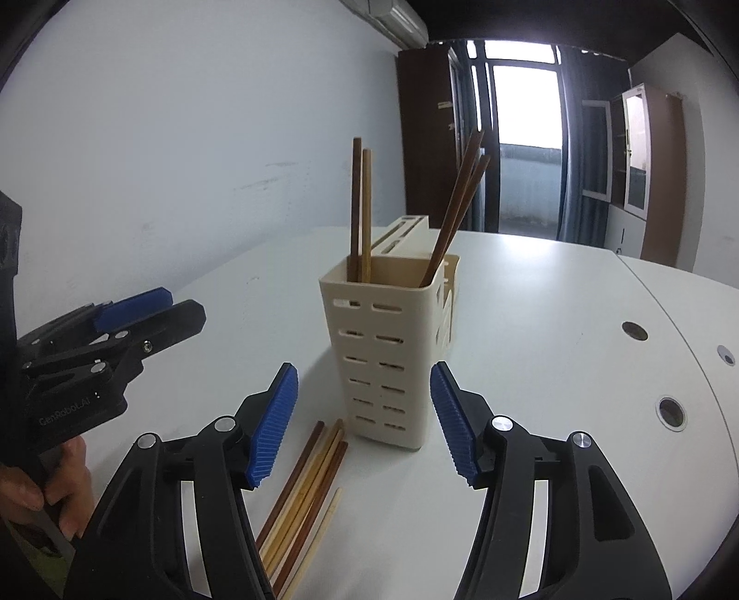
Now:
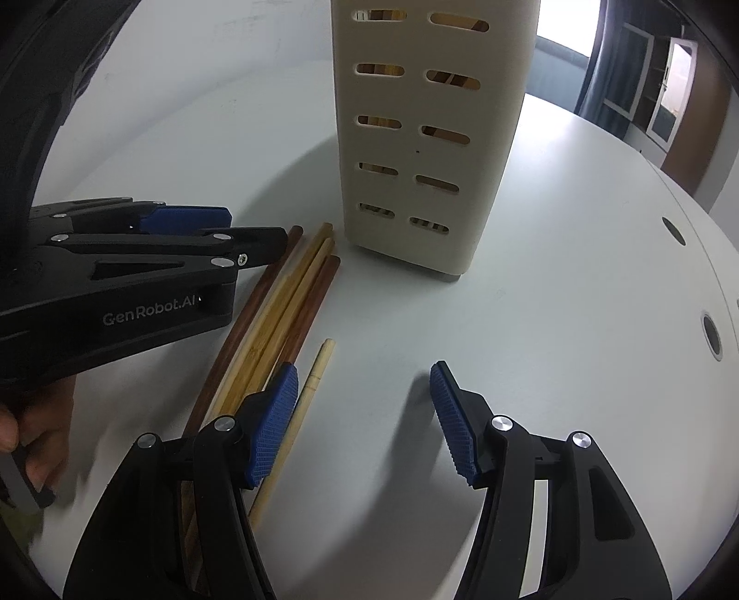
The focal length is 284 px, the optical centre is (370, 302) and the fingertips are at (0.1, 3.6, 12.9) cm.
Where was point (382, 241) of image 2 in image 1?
[370, 427]
